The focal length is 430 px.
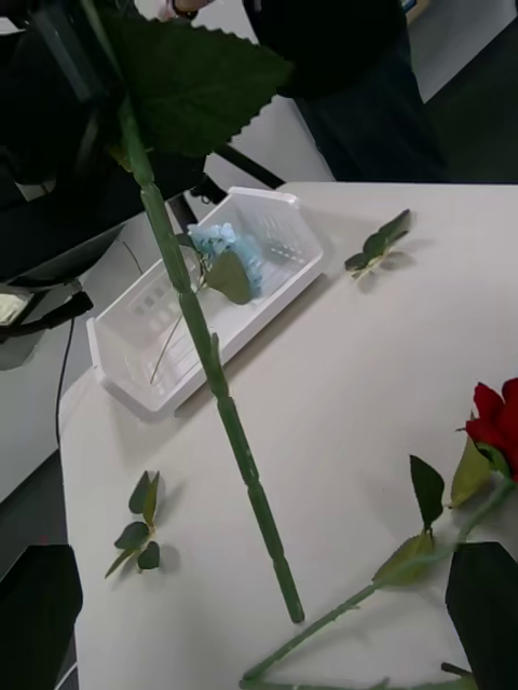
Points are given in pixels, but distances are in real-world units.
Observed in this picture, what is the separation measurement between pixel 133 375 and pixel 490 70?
284.1cm

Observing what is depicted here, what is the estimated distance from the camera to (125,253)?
86.50 inches

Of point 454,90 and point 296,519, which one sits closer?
point 296,519

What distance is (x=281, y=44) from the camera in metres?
1.003

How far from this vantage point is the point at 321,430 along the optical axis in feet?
1.440

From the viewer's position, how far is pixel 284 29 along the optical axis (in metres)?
0.975

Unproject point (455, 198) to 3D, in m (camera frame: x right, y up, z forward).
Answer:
(0.271, 0.198, 0.565)

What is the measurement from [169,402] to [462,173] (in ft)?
6.303

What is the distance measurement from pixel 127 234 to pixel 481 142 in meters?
1.776

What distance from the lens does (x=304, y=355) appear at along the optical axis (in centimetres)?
53.6

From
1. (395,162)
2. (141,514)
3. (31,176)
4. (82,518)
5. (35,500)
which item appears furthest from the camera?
(35,500)

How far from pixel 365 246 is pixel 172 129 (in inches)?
21.36

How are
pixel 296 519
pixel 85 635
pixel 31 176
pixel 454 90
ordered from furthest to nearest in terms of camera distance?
1. pixel 454 90
2. pixel 85 635
3. pixel 296 519
4. pixel 31 176

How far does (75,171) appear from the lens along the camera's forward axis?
0.128 m

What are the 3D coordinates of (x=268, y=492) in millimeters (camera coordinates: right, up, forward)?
(15, -147, 427)

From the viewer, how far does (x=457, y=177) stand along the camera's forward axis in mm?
1923

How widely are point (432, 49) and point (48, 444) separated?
321.1cm

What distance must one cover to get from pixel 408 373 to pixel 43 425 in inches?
94.51

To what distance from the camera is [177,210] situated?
115.3 centimetres

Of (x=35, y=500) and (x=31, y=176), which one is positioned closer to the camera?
(x=31, y=176)

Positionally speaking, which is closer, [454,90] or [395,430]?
[395,430]

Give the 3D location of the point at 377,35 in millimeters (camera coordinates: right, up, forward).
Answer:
(277, 701, 942)

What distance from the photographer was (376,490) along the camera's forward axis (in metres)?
0.360
